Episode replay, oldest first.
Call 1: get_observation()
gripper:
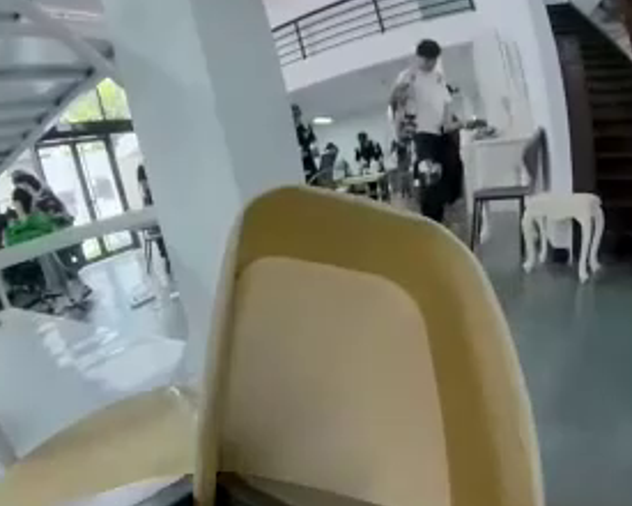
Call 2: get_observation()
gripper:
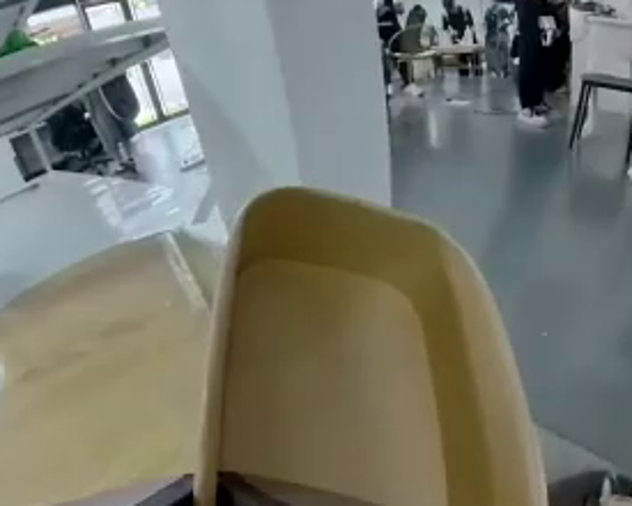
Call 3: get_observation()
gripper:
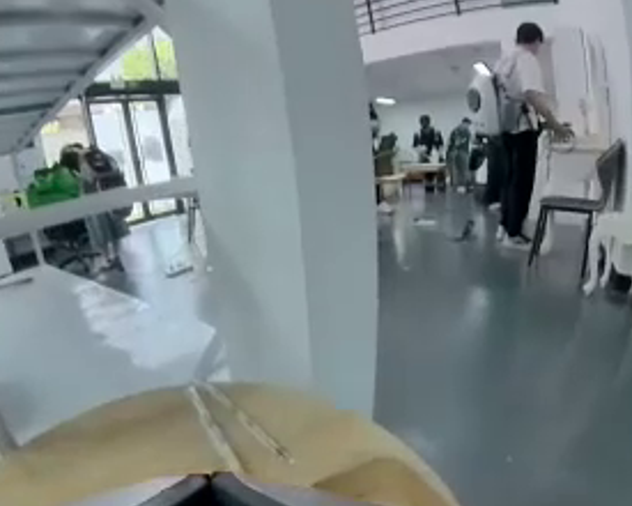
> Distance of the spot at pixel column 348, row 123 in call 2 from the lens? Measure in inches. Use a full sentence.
Measured from the camera, the spot at pixel column 348, row 123 in call 2 is 21.3 inches away.
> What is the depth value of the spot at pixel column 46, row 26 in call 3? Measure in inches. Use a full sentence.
The spot at pixel column 46, row 26 in call 3 has a depth from the camera of 22.5 inches.
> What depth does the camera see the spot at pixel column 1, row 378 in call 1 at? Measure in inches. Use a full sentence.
The distance between the lens and the spot at pixel column 1, row 378 in call 1 is 31.1 inches.
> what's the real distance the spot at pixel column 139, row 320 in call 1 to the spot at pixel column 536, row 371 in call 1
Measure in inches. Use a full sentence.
The distance from the spot at pixel column 139, row 320 in call 1 to the spot at pixel column 536, row 371 in call 1 is 95.8 inches.
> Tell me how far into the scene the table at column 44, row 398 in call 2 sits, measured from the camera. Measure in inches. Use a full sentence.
The camera sees the table at column 44, row 398 in call 2 at a depth of 8.8 inches.
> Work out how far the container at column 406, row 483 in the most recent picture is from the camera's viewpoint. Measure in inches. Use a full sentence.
The container at column 406, row 483 in the most recent picture is at a depth of 12.7 inches.
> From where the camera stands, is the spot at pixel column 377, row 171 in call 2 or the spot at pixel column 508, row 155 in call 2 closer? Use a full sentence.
Of the two, the spot at pixel column 377, row 171 in call 2 and the spot at pixel column 508, row 155 in call 2, the one nearest the camera is the spot at pixel column 377, row 171 in call 2.
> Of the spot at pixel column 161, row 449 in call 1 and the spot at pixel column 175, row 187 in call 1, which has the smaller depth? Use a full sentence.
Checking the spot at pixel column 161, row 449 in call 1 against the spot at pixel column 175, row 187 in call 1, the one with less depth is the spot at pixel column 161, row 449 in call 1.
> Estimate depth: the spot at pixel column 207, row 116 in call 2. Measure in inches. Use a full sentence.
The z-distance from the camera to the spot at pixel column 207, row 116 in call 2 is 20.7 inches.
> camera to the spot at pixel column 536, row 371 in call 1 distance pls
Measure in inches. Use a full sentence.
The depth of the spot at pixel column 536, row 371 in call 1 is 48.3 inches.
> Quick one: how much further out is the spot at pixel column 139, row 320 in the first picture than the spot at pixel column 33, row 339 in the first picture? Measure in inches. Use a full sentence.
The front-to-back separation from the spot at pixel column 33, row 339 in the first picture back to the spot at pixel column 139, row 320 in the first picture is 48.9 inches.
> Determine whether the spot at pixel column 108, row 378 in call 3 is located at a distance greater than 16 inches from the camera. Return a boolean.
true
